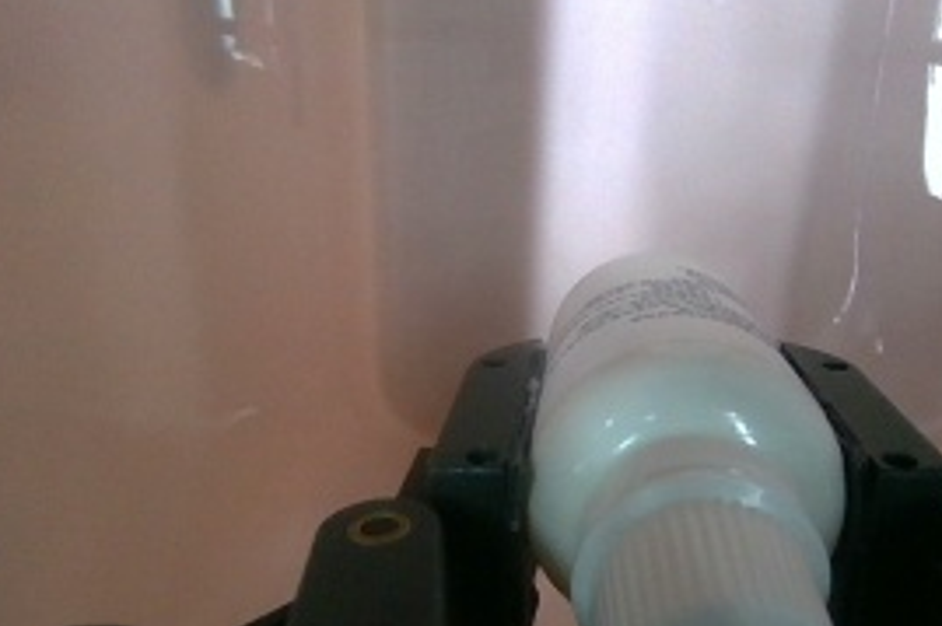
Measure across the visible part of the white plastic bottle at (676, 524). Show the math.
Physical size: about 3.0 cm
Opposite edges: (534, 527), (838, 522)
Apparent size = sqrt((838 - 534)^2 + (527 - 522)^2) = 304 px
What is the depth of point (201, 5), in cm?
15.0
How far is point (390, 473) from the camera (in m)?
0.19
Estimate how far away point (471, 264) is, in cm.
17.2
